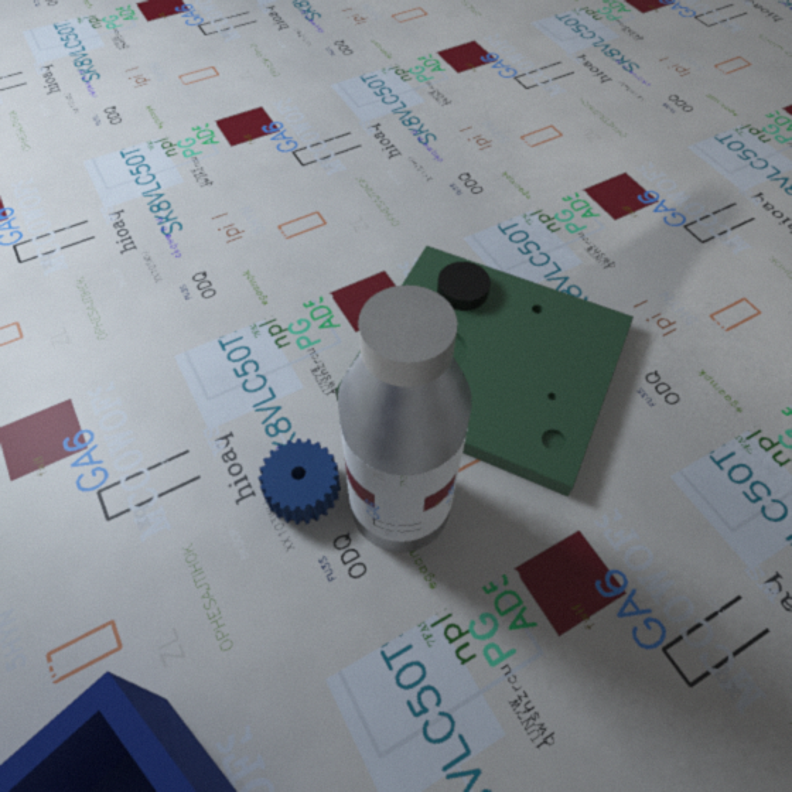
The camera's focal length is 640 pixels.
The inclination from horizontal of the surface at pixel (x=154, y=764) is 0°.
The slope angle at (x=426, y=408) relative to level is 68°.
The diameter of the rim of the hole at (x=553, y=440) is 1.2cm.
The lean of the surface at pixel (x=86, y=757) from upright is 0°.
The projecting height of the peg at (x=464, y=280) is 0.9cm.
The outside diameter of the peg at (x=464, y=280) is 3.0cm.
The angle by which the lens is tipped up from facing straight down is 32°.
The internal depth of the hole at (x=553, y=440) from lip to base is 0.3cm.
